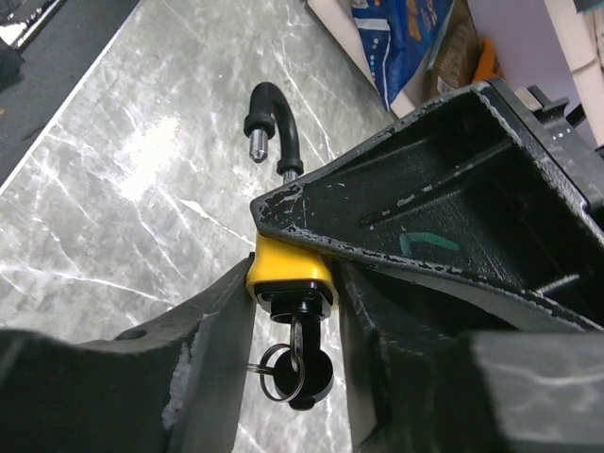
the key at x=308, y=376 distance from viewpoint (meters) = 0.126
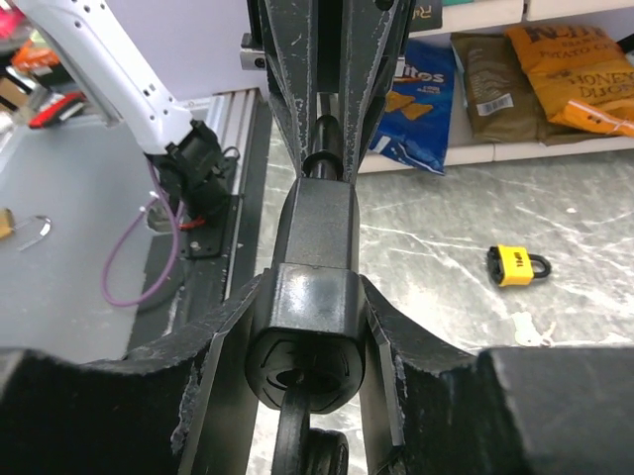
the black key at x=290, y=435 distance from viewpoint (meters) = 0.081
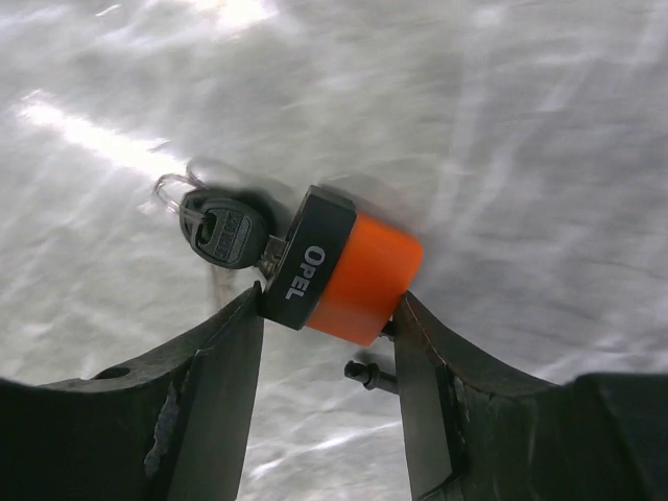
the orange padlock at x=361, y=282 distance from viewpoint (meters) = 0.135
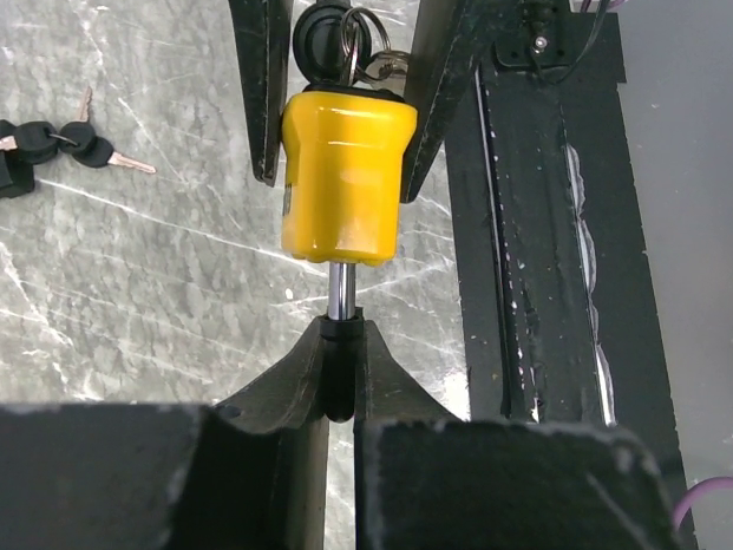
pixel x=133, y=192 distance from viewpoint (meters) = 0.366
